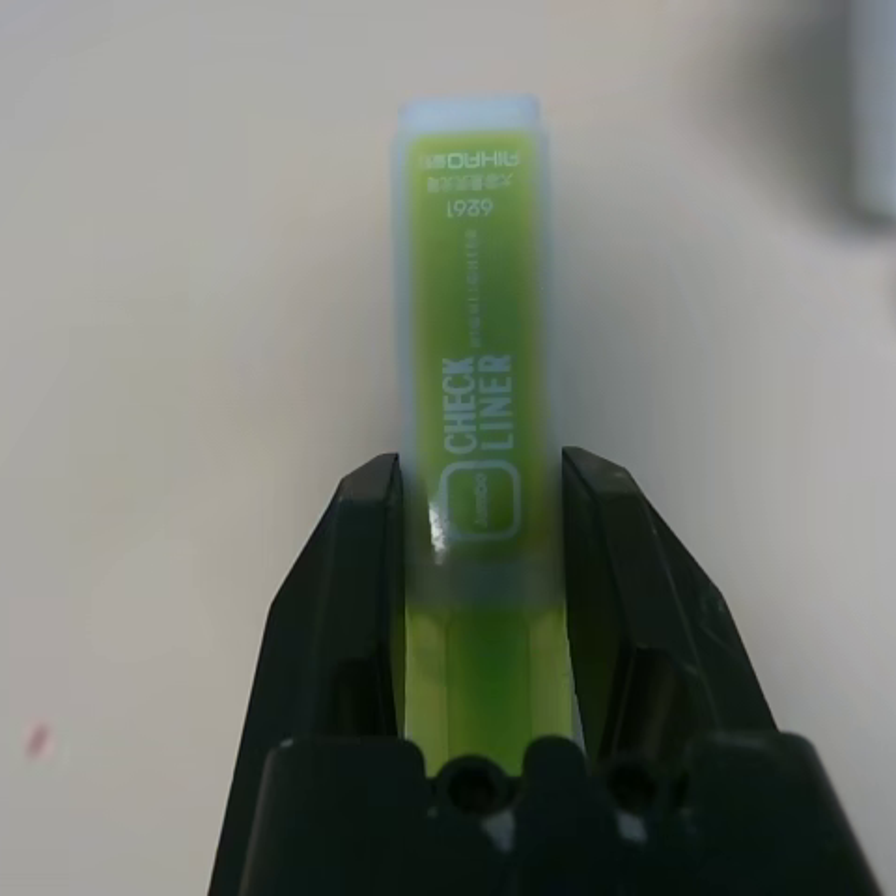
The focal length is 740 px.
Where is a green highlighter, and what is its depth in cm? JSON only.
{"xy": [488, 643], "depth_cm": 10.8}
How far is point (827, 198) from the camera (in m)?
0.173
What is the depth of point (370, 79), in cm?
20.4
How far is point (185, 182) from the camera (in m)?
0.213
